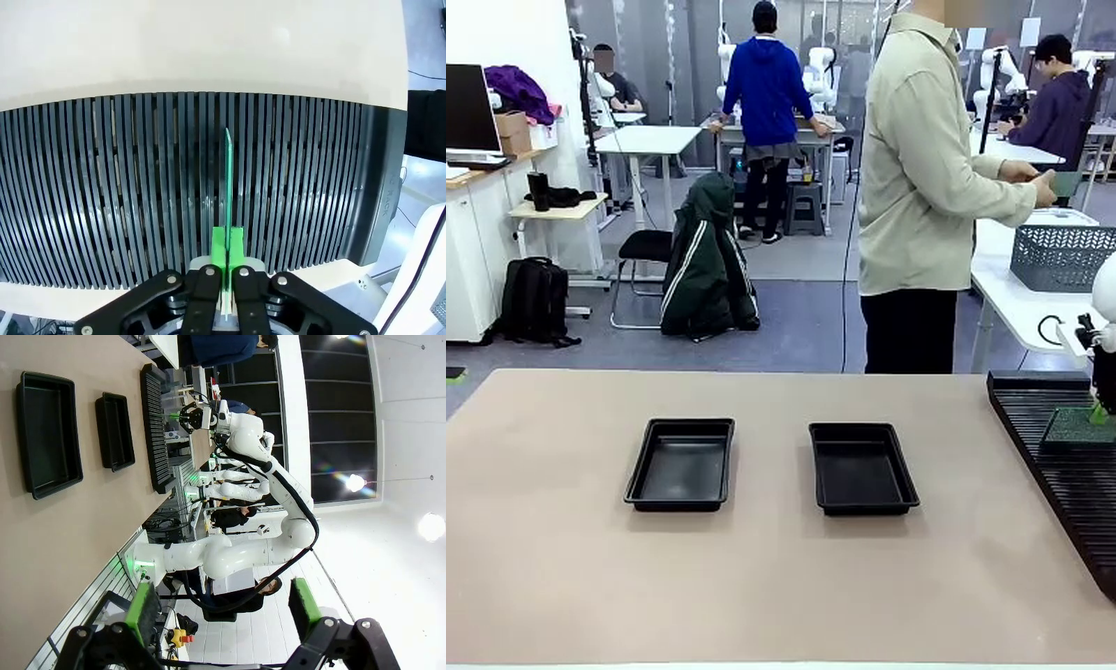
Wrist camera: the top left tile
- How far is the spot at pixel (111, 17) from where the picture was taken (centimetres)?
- ~16.6 centimetres
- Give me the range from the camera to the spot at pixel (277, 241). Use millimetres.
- ~237 millimetres
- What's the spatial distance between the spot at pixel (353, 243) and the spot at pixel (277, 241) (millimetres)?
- ~99 millimetres
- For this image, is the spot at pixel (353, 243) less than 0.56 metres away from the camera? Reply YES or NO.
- YES
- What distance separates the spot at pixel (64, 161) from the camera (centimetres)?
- ~17.2 centimetres
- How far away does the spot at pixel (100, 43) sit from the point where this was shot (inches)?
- ~6.7 inches
